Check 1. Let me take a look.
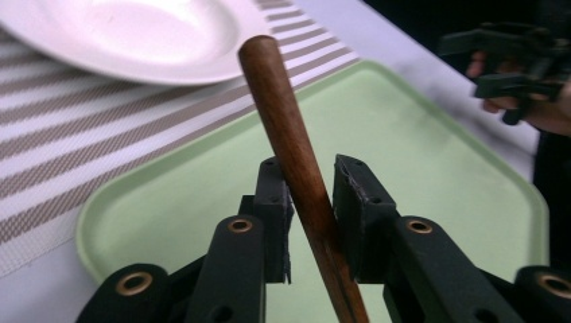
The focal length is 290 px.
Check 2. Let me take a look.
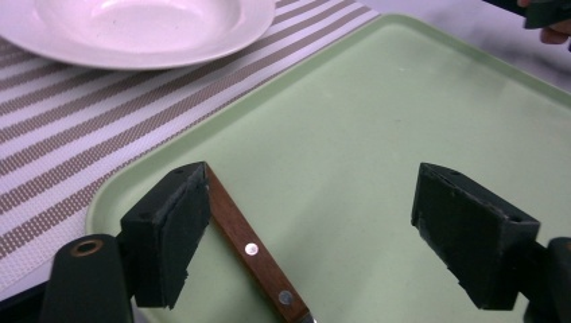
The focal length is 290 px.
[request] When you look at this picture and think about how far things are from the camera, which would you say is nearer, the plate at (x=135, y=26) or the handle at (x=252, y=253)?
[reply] The handle
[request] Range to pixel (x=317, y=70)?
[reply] ~259 millimetres
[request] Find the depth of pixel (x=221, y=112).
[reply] ~193 millimetres
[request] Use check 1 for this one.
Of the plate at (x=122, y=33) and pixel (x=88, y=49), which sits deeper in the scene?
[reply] The plate at (x=122, y=33)
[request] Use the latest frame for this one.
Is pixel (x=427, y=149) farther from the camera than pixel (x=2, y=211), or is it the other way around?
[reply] Pixel (x=427, y=149)
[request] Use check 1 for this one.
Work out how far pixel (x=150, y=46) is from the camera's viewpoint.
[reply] ~249 millimetres
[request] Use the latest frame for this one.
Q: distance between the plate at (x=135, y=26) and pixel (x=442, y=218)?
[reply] ~277 millimetres
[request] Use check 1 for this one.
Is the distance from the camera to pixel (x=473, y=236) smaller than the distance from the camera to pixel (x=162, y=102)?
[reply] Nope
